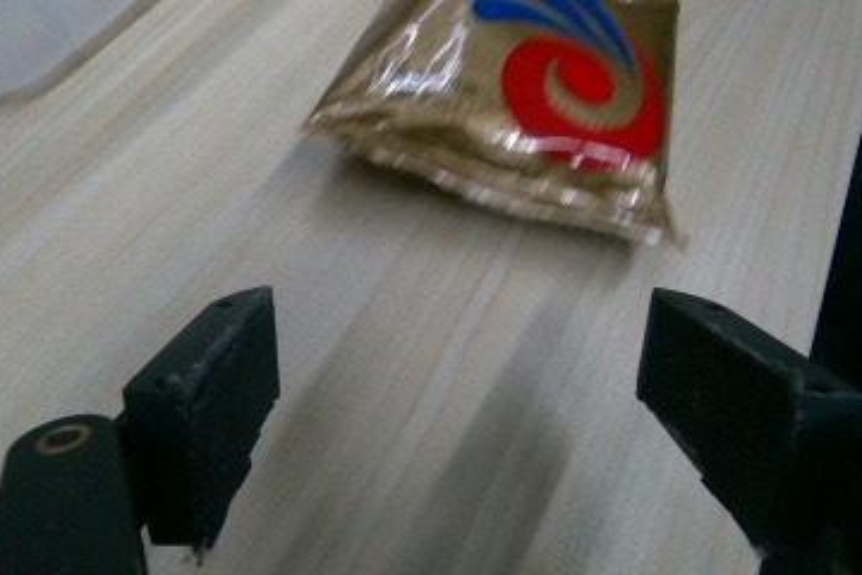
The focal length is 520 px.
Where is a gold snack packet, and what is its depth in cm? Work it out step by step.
Position in the image: (501, 97)
Endpoints: (312, 114), (669, 122)
Size in the image = sqrt((669 - 312)**2 + (122 - 114)**2) = 357 px
Actual size ~ 9.2 cm
Depth = focal length * actual size / size in the image = 520 * 9.2 / 357 = 13.4 cm
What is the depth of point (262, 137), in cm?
14.6
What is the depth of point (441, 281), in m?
0.136
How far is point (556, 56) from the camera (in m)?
0.131
